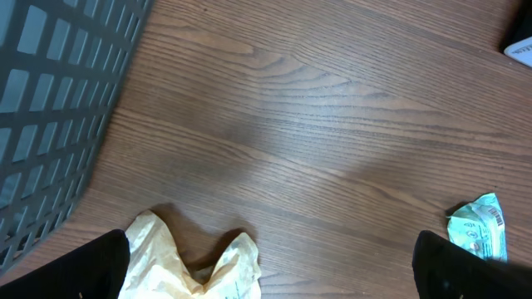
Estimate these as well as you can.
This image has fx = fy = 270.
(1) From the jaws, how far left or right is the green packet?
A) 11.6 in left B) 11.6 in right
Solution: B)
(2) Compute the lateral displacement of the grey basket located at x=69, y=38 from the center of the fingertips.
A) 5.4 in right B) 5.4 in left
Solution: B)
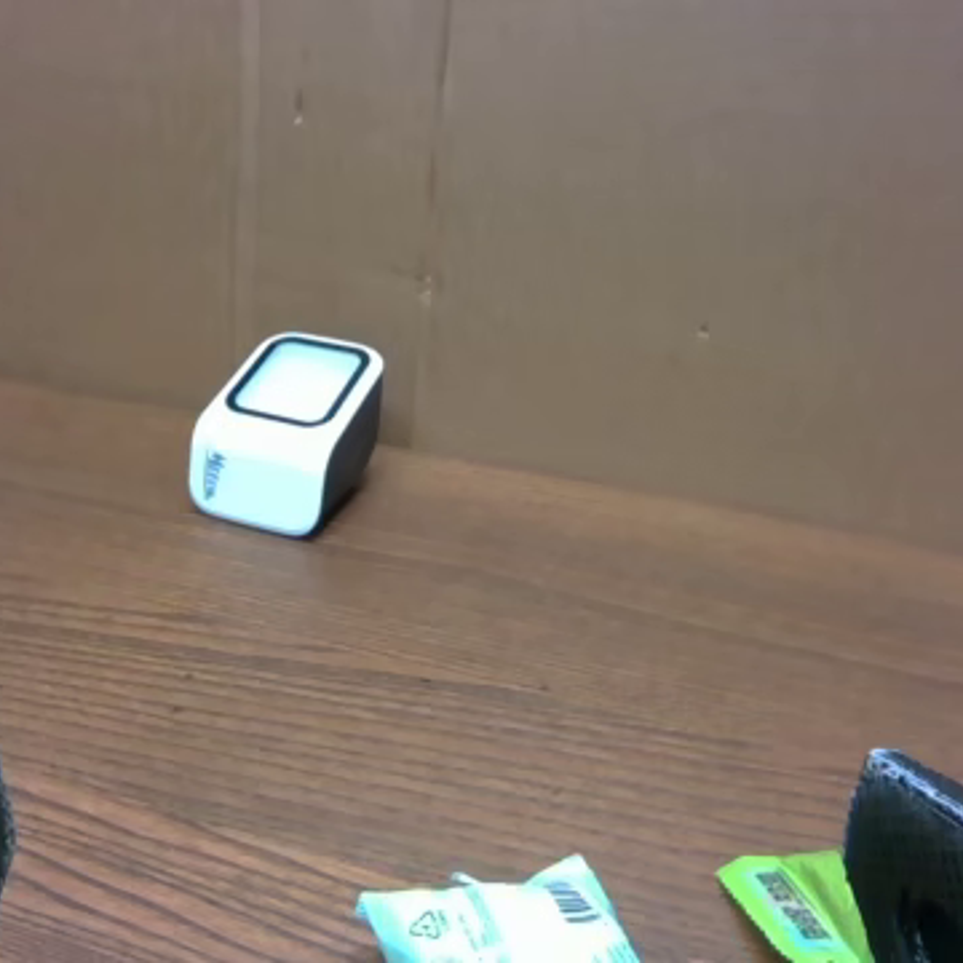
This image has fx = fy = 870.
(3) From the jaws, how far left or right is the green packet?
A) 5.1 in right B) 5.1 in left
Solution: A)
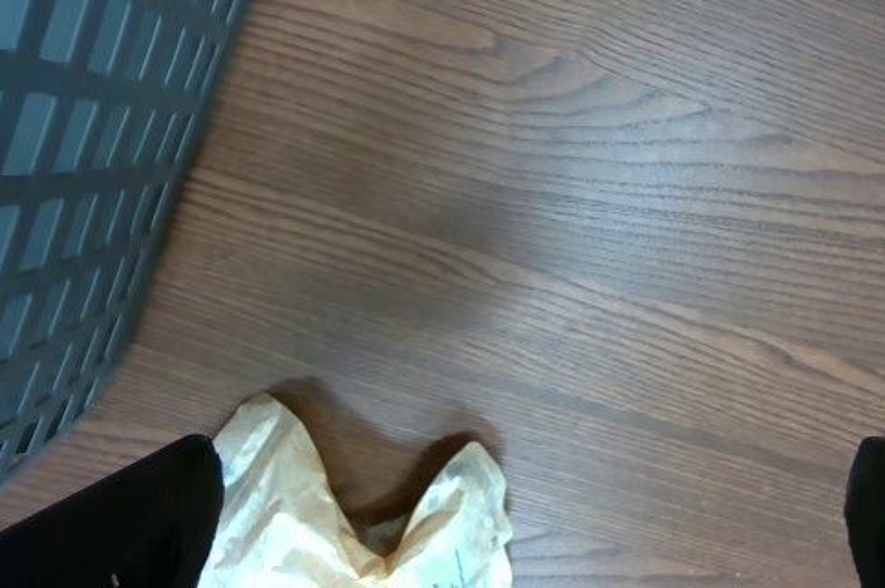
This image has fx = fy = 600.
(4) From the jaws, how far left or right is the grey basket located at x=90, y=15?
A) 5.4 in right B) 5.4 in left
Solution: B)
